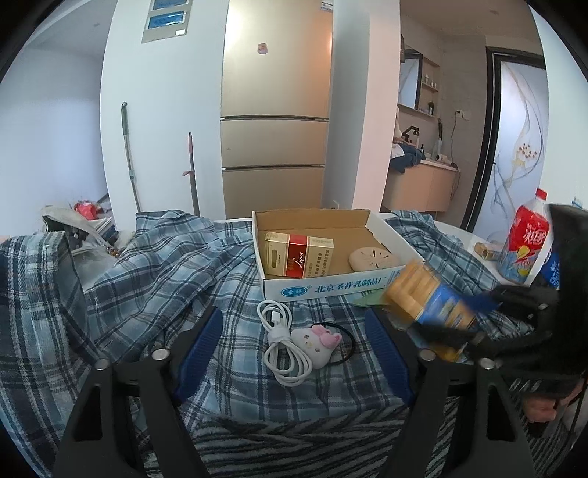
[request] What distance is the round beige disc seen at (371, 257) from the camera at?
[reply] approx. 343 mm
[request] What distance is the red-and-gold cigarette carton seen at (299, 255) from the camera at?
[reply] approx. 293 mm
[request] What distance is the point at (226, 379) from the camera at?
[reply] approx. 171 mm
